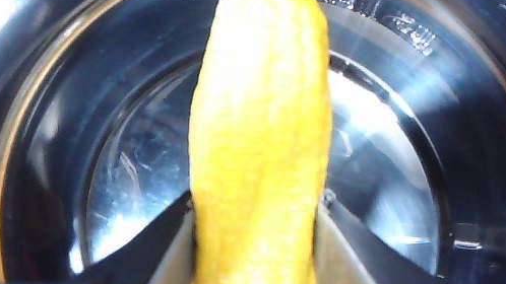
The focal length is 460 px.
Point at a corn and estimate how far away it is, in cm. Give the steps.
Position in the image: (258, 146)
Edges: (189, 154), (327, 163)
Span in the image = √((327 − 189)² + (163 − 154)²) = 138 px
Real span ≈ 3.8 cm
Depth = focal length × real span ÷ span in the image = 460 × 3.8 ÷ 138 = 12.7 cm
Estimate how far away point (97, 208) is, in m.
0.19
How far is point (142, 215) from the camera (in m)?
0.19
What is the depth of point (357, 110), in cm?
17.8
